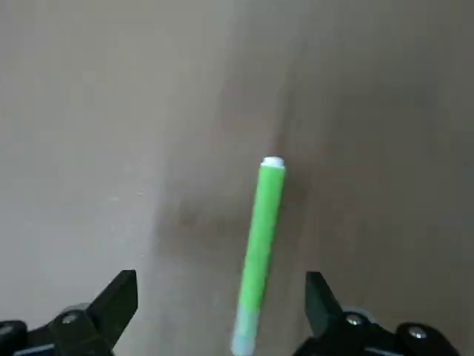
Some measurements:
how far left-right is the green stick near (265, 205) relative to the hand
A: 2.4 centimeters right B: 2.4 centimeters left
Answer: A
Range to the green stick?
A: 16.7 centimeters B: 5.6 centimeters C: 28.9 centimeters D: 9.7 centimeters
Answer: A
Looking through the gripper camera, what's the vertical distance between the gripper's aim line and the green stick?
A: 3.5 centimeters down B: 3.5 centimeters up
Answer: B
